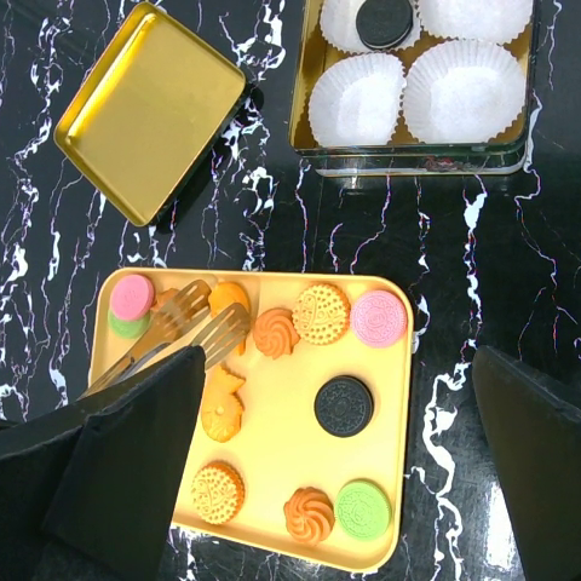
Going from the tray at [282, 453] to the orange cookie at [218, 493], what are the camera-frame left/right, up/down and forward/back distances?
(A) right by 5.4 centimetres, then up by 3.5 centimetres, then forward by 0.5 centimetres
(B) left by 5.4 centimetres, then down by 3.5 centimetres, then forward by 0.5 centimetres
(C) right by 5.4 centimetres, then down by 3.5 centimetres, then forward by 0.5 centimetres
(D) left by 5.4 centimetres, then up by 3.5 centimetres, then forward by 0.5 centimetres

(B) left by 5.4 centimetres, then down by 3.5 centimetres, then forward by 0.5 centimetres

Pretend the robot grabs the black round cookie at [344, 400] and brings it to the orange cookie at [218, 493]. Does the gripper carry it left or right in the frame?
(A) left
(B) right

(A) left

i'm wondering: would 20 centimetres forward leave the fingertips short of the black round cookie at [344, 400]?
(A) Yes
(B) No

(B) No

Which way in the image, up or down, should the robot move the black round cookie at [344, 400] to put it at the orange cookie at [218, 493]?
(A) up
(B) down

(B) down

